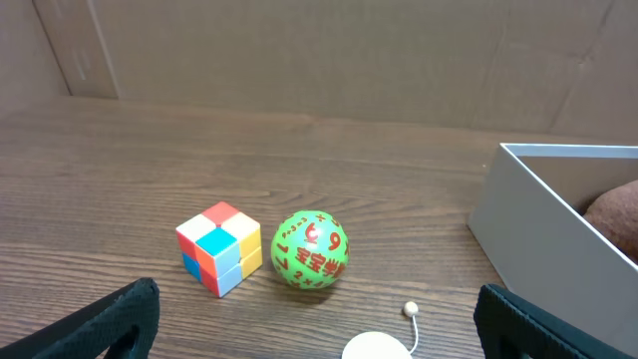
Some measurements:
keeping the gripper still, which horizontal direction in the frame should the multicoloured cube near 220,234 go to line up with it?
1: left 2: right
2
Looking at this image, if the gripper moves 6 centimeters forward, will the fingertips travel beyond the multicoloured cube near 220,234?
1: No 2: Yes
1
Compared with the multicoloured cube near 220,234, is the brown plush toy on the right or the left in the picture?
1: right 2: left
1
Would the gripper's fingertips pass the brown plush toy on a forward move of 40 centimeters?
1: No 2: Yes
2
